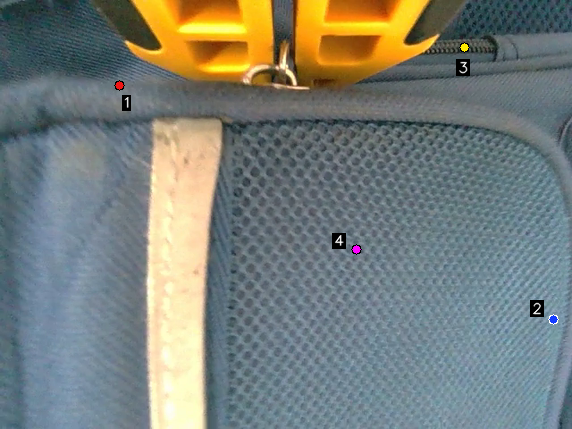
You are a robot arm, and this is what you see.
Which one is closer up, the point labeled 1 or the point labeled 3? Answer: point labeled 1
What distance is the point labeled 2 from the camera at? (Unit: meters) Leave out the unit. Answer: 0.100
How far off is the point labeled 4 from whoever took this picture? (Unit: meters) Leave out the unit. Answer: 0.080
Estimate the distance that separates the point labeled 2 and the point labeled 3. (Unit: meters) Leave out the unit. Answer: 0.083
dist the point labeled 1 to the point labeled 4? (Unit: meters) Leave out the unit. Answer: 0.060
